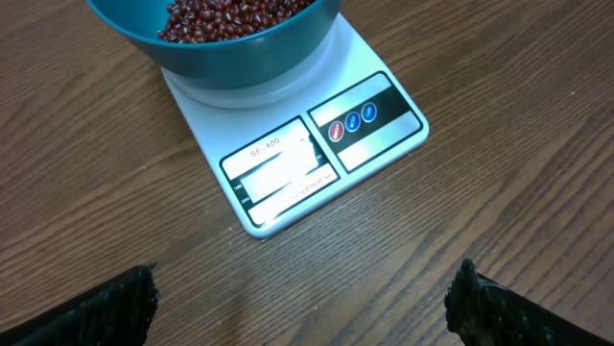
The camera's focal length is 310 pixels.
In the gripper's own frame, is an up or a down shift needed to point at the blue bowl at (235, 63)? up
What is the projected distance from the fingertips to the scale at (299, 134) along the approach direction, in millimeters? about 145 millimeters
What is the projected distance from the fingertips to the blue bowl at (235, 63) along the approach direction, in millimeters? about 110 millimeters
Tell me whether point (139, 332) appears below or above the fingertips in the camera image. below
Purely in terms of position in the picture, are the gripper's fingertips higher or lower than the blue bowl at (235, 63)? lower
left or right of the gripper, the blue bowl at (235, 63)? left
